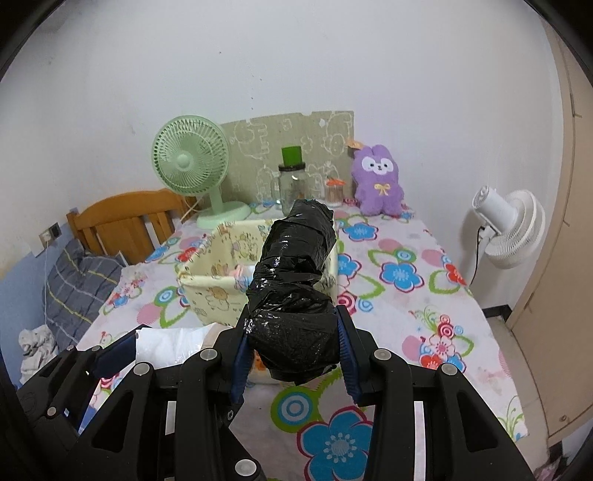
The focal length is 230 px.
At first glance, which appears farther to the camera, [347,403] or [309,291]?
[347,403]

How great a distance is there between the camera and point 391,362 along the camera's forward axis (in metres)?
0.069

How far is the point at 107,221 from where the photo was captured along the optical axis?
82.3 cm

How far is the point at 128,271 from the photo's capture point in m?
0.669

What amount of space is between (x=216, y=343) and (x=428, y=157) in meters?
0.786

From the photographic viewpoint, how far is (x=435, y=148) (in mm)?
585

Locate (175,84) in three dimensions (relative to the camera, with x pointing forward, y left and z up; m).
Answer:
(0.537, 0.408, 0.575)

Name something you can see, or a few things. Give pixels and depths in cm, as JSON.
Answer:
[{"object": "flowered sheet", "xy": [400, 310], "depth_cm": 30.3}, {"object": "black plastic roll", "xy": [292, 273], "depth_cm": 11.3}]

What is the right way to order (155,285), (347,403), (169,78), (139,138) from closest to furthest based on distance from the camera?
(347,403)
(155,285)
(169,78)
(139,138)

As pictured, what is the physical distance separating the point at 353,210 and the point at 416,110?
397 mm

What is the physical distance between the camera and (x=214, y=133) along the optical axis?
45.3 cm

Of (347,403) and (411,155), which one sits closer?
(347,403)

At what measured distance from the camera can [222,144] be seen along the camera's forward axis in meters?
0.476

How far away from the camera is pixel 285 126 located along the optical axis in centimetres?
61.8

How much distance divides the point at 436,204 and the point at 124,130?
122.5cm

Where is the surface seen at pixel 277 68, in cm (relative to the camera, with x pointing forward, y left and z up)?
(51.3, 5.3, 55.3)

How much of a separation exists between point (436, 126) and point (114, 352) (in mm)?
861

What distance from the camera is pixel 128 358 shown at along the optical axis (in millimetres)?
110
